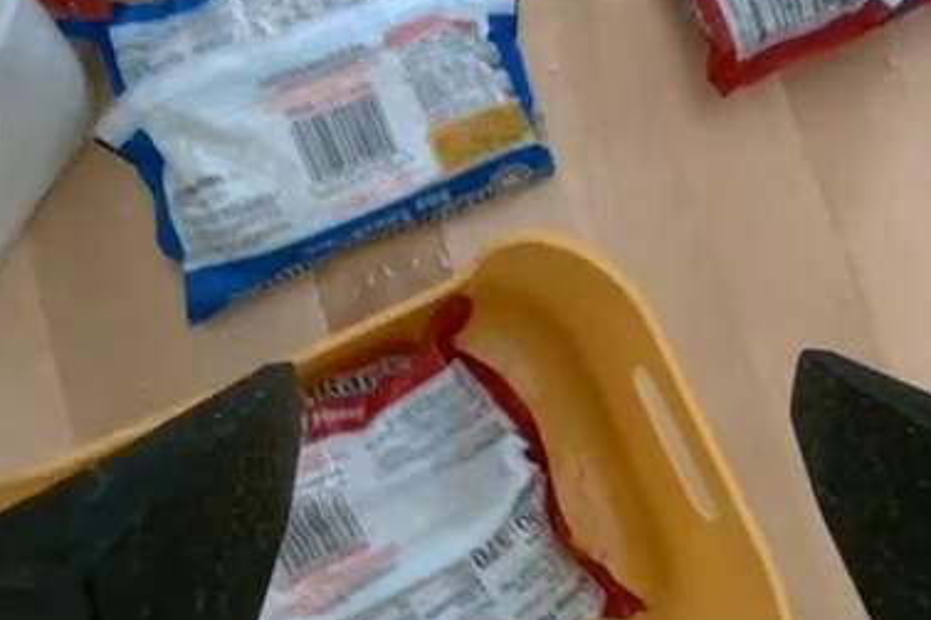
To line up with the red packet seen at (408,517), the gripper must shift left.
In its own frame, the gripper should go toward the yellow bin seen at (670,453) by 48 mm right and 76 mm down.
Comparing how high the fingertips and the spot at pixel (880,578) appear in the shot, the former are higher.
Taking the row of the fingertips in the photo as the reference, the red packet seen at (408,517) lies below it.
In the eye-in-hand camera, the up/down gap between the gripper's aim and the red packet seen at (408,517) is 92 mm down.
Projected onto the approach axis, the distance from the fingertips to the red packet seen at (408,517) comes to 94 mm.
